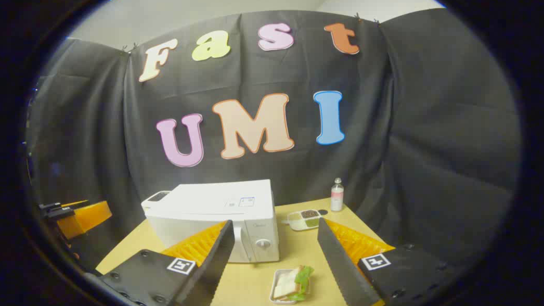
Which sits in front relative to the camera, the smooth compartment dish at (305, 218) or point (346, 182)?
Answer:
The smooth compartment dish at (305, 218)
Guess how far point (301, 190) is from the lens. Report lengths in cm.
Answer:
89.1 centimetres
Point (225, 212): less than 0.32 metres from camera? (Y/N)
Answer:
N
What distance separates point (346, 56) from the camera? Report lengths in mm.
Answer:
740 millimetres
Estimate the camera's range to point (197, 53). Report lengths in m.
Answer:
0.685 metres
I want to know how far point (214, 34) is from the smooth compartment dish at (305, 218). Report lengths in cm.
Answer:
118.4 centimetres
